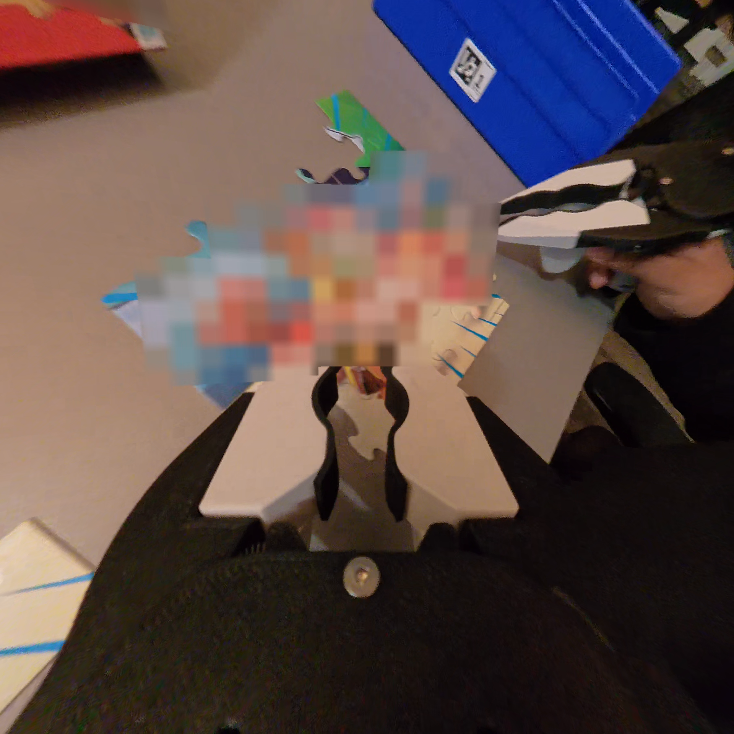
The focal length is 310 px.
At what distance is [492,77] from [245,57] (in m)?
0.225

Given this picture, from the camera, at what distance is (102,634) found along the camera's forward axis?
0.047 m

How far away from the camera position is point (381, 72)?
30.1cm

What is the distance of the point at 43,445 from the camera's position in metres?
0.128

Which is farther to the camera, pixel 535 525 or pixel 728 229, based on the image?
pixel 728 229

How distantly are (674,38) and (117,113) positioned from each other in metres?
1.608

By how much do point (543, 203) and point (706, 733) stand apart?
0.300 metres

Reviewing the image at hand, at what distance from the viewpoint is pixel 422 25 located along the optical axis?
12.11 inches

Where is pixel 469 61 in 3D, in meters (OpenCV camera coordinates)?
(0.100, -0.298, 0.301)

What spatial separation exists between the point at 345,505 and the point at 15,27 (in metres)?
0.280

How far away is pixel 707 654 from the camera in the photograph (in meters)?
0.149

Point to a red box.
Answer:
(59, 39)

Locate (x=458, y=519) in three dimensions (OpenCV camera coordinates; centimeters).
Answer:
(1.9, 3.1, 6.3)

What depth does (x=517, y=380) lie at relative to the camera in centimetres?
24.4

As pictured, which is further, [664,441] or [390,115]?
[664,441]

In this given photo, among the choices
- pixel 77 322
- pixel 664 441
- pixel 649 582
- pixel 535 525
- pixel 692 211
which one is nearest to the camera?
pixel 535 525

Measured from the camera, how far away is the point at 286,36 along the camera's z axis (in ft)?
0.869

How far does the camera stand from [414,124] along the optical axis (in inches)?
11.68
